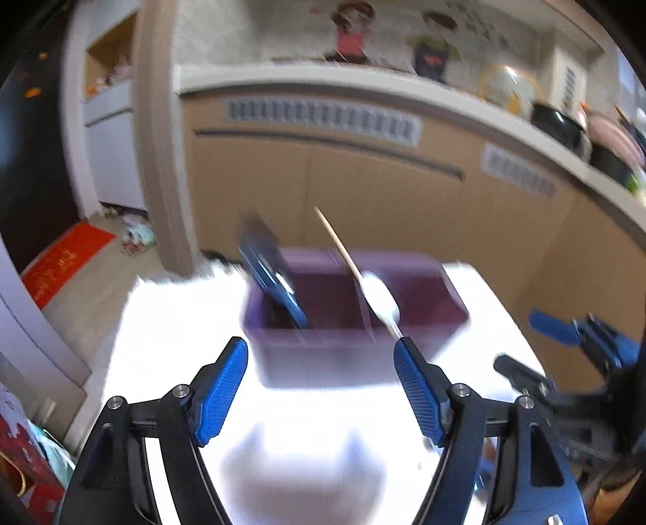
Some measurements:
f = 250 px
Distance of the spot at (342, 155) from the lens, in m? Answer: 0.649 metres.
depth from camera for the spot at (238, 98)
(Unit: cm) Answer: 59.6 centimetres.
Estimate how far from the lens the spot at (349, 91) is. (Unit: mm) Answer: 524 millimetres.
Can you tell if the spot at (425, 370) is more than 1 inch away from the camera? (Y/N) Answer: Y.
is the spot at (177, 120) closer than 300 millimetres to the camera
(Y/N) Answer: N.
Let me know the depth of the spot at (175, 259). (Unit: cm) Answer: 95.7 centimetres.
